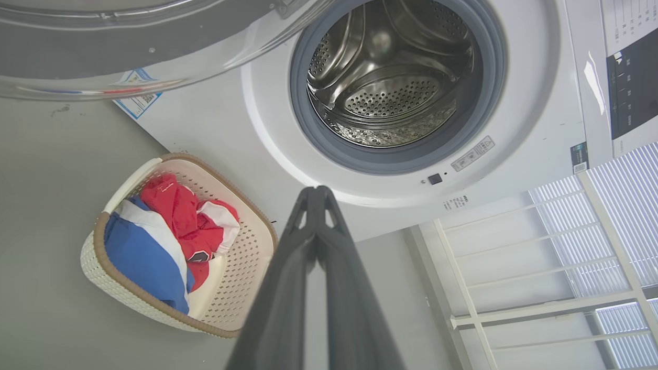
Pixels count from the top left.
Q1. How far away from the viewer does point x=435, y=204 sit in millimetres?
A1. 545 millimetres

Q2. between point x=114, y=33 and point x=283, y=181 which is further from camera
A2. Point x=283, y=181

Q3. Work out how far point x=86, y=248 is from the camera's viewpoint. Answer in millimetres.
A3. 338 millimetres

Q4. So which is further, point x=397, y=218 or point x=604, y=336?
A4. Point x=604, y=336

